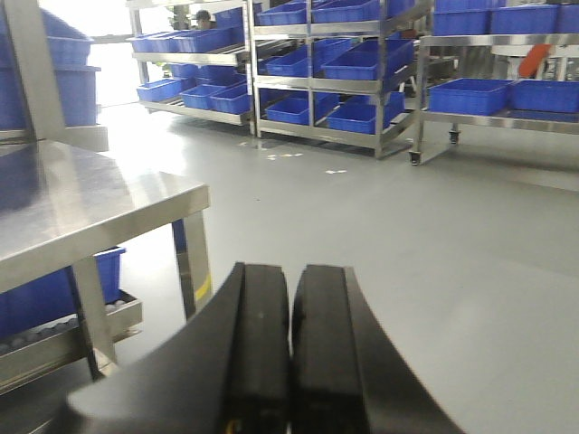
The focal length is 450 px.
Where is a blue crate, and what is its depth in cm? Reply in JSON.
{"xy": [463, 95], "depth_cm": 278.7}
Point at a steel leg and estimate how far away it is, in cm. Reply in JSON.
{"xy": [83, 273], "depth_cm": 111.7}
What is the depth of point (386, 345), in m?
0.086
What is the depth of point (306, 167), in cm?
312.3
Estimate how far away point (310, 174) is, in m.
2.972
